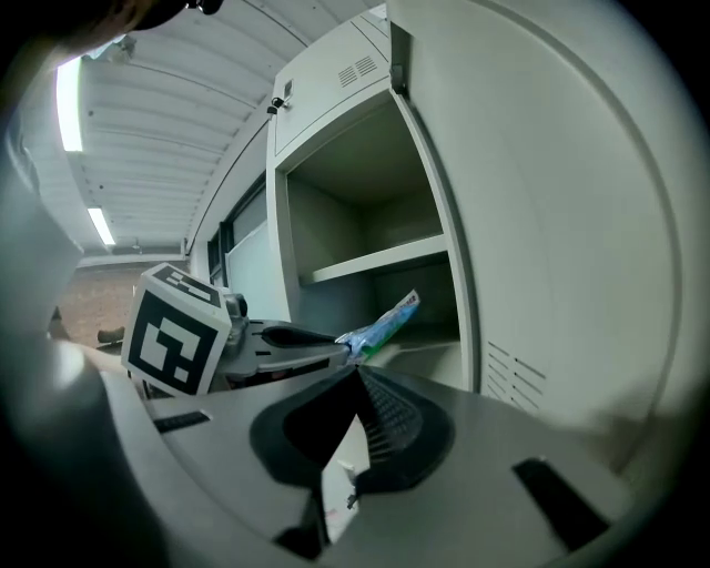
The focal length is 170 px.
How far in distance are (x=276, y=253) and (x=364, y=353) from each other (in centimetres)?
21.6

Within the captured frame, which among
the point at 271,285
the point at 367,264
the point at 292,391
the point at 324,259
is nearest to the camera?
the point at 292,391

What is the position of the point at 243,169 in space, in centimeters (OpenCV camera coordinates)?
(-133.0, -132.6, 149.8)

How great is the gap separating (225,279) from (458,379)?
3.177m

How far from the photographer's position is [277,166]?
10.51 inches

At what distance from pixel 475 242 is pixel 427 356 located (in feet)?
0.904

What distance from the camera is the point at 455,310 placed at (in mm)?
495

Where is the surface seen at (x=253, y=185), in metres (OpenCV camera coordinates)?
(-1.353, -1.262, 1.782)

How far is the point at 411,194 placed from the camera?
0.536 m

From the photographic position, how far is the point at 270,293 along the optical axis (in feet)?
5.422

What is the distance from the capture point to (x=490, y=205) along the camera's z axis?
0.086 metres

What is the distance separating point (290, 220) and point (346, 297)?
24.2 centimetres

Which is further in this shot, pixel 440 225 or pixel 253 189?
pixel 253 189

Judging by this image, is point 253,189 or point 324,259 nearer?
point 324,259

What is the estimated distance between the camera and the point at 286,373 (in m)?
0.121

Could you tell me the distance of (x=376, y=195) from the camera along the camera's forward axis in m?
0.511

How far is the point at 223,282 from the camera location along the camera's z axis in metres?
2.332
